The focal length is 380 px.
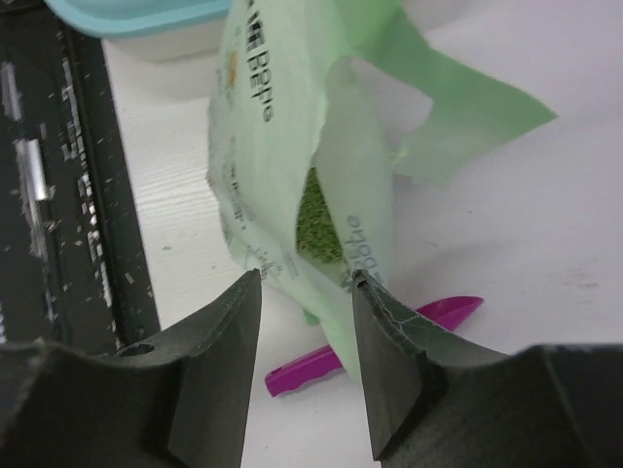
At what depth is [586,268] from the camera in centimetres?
42.1

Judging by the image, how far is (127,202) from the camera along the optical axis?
0.425 meters

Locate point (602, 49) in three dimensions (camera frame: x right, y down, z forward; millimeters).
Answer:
(351, -224, 455)

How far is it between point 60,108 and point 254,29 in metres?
0.367

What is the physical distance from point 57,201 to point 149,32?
0.208 meters

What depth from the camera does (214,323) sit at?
92 mm

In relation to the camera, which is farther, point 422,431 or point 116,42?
point 116,42

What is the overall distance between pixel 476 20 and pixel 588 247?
0.975 feet

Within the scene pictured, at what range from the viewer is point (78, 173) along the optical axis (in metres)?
0.420

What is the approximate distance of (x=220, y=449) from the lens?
8.2 cm

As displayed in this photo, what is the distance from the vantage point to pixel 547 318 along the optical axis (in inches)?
16.25

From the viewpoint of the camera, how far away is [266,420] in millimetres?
392

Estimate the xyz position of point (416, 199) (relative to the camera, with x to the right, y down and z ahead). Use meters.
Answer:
(0.118, -0.040, 0.426)

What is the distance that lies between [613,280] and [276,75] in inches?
17.79

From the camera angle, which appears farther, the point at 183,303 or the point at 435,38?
the point at 435,38

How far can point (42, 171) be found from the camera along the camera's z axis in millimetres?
417

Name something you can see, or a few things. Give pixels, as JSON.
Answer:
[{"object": "litter", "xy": [316, 220]}]

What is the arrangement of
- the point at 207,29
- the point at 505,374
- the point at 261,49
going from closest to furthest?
the point at 505,374
the point at 261,49
the point at 207,29
